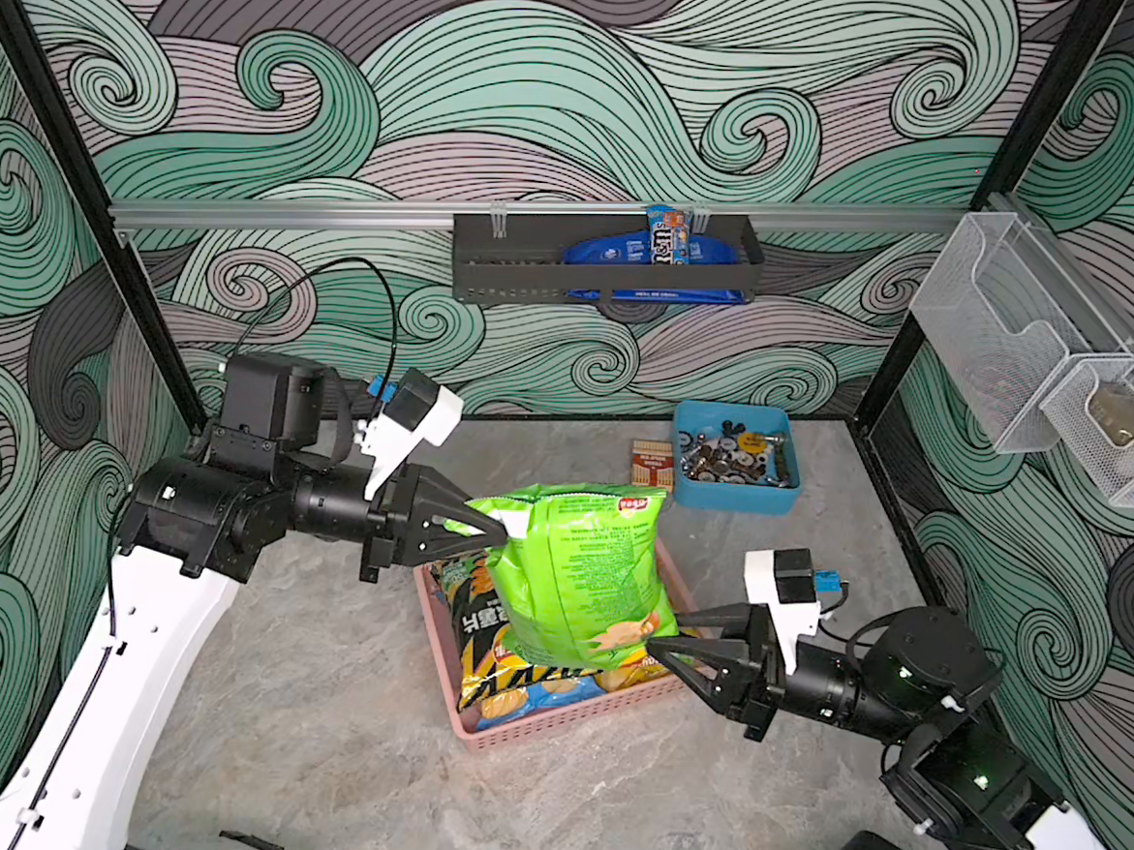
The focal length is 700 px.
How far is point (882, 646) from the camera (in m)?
0.490
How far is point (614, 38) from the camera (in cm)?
81.9
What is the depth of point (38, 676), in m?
0.854
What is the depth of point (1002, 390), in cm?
82.5
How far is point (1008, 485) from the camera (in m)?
0.938
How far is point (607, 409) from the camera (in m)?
1.272
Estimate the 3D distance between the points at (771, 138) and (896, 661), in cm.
71.6
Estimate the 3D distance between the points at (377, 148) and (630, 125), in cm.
32.9
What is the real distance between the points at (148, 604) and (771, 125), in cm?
90.2
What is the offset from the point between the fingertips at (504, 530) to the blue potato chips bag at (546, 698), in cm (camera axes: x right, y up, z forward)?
5.4, -23.3, 32.7
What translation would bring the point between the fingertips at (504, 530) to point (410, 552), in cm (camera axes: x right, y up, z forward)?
-7.0, -1.6, -1.2
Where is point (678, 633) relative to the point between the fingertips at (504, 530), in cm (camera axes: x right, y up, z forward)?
14.3, -8.8, 3.8
